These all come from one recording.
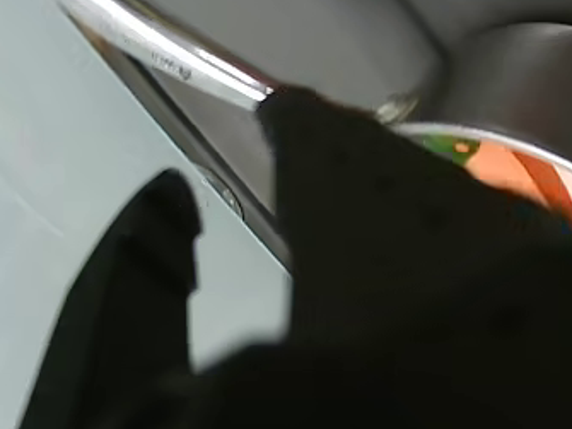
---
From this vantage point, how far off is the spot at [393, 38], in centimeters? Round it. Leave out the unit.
38
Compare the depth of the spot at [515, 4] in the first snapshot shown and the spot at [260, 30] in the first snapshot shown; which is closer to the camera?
spot at [515, 4] in the first snapshot shown
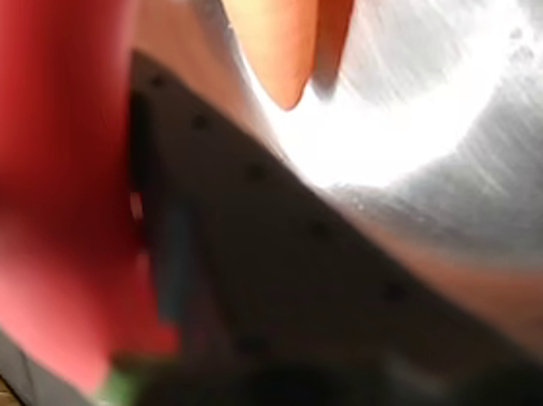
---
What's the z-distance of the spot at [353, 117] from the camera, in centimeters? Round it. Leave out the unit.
24
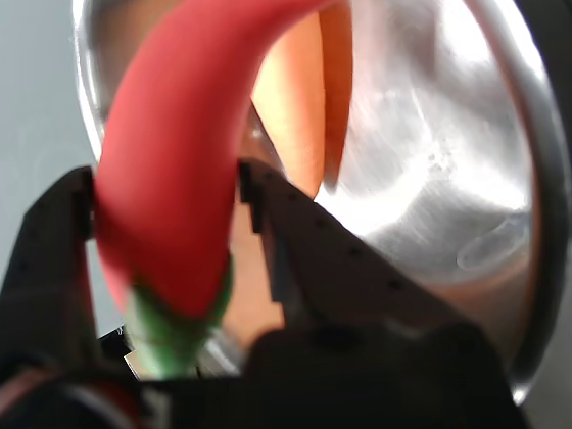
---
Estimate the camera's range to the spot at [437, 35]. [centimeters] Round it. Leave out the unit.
15
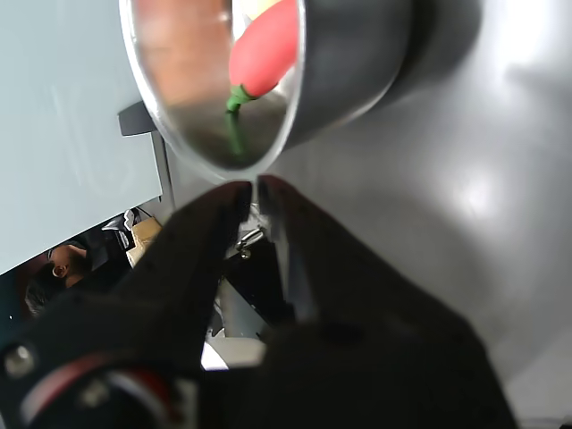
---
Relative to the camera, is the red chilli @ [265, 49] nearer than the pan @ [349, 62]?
no
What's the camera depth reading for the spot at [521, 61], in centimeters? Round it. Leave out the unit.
14
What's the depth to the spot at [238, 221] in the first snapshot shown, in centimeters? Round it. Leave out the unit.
60
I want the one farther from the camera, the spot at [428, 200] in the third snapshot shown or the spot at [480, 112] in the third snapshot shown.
spot at [428, 200] in the third snapshot shown
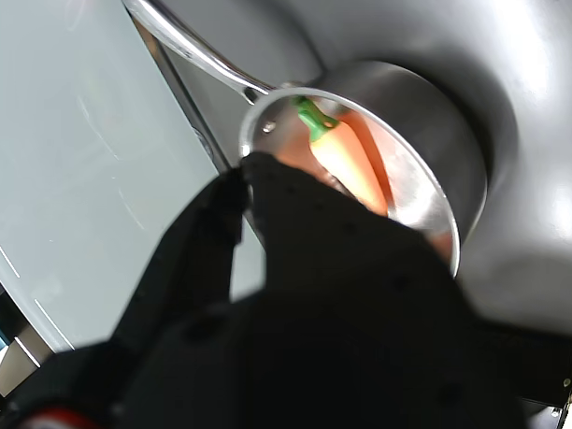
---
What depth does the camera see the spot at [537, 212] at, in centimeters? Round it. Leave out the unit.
29
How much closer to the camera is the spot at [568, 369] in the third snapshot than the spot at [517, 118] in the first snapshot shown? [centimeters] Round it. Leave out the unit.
8
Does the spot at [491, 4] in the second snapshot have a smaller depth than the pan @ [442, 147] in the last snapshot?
yes
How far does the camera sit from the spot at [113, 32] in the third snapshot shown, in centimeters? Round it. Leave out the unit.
17
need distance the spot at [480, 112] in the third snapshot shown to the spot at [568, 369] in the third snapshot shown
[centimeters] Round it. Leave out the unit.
13
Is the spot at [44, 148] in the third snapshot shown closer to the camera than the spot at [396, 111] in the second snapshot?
no
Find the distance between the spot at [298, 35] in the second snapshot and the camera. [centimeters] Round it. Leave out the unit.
22
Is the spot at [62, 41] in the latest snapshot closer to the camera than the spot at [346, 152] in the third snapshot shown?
no
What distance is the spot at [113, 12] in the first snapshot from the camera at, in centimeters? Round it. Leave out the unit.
32
